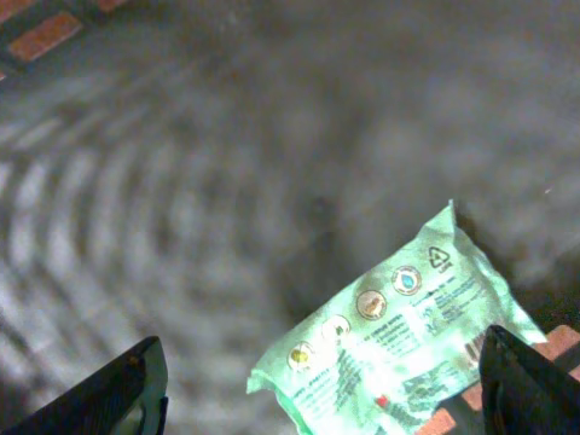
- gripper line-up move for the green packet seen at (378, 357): 3 cm right / 5 cm down.
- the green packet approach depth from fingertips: 4 cm.
